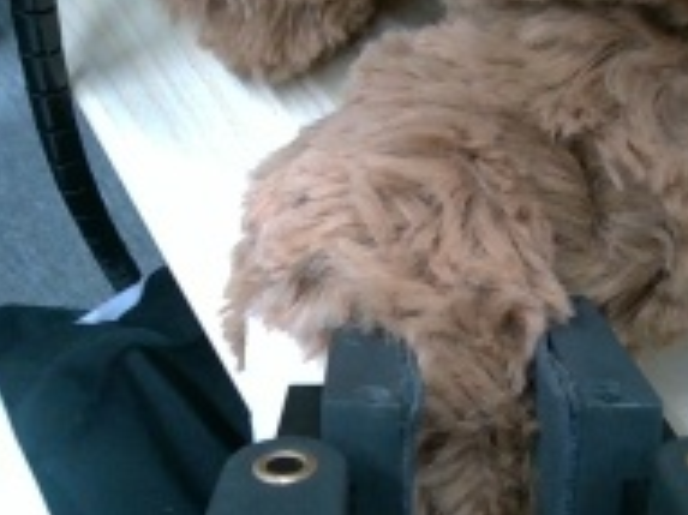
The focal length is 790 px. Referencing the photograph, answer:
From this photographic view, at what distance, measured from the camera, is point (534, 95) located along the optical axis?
93 millimetres

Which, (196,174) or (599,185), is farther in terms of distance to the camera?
(196,174)

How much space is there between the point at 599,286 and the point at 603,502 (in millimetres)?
29

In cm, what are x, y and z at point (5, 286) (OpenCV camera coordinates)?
(-52.8, 4.6, 125.3)

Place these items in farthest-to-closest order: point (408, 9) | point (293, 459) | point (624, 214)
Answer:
point (408, 9), point (624, 214), point (293, 459)

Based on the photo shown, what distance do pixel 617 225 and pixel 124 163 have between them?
14.5 centimetres

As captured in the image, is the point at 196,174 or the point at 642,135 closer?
the point at 642,135

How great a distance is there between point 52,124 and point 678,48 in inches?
7.23

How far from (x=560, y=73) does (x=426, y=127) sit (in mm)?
17

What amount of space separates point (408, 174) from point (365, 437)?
0.032 meters

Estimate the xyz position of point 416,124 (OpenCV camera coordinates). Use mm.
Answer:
(9, -16, 94)

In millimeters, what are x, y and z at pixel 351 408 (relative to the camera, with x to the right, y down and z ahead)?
(1, 14, 72)

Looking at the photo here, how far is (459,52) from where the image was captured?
0.099 metres

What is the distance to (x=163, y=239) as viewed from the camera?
187 millimetres

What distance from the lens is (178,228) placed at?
0.187 m

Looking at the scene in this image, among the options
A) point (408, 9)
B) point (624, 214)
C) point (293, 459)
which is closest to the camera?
point (293, 459)

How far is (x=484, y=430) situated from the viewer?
8.1 centimetres

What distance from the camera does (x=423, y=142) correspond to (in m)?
0.093

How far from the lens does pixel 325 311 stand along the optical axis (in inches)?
3.48

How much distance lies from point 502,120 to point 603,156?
13mm

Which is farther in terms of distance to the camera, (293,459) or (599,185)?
(599,185)

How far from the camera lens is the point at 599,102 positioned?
90 mm

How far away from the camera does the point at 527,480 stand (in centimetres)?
8.2
